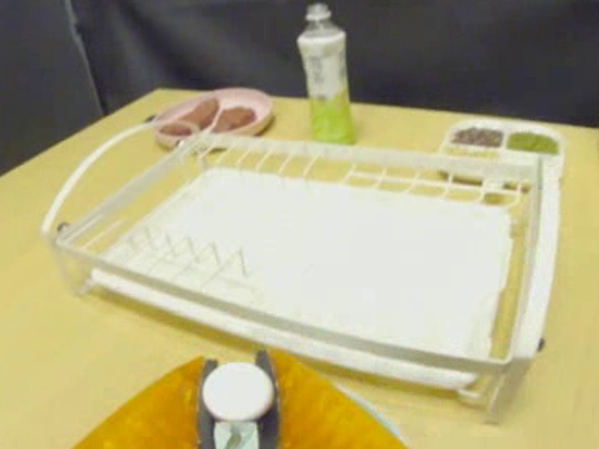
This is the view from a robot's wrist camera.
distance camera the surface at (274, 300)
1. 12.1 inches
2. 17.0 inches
2

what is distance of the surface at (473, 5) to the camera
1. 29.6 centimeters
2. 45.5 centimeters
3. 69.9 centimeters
3

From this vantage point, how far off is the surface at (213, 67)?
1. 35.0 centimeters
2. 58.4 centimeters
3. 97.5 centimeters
3

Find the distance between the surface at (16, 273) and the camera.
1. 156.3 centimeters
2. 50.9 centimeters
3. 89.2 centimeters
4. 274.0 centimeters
2

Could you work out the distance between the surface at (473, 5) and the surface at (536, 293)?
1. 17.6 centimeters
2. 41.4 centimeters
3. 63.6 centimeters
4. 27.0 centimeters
3

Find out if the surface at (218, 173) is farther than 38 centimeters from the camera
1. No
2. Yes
2

